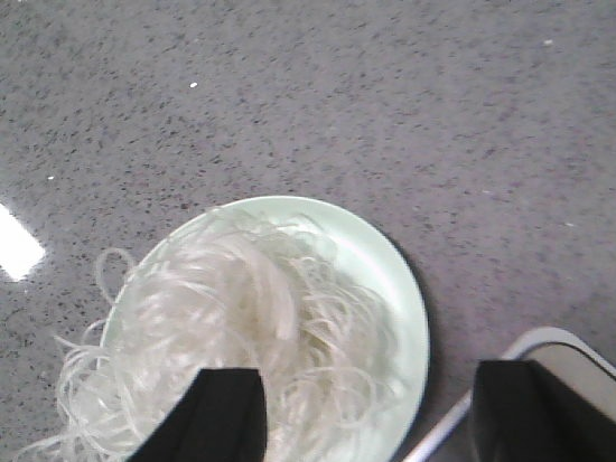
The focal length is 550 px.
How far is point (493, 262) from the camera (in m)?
0.324
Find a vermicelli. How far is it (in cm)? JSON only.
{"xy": [246, 324], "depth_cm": 27.3}
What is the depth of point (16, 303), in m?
0.351
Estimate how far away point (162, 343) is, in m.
0.266
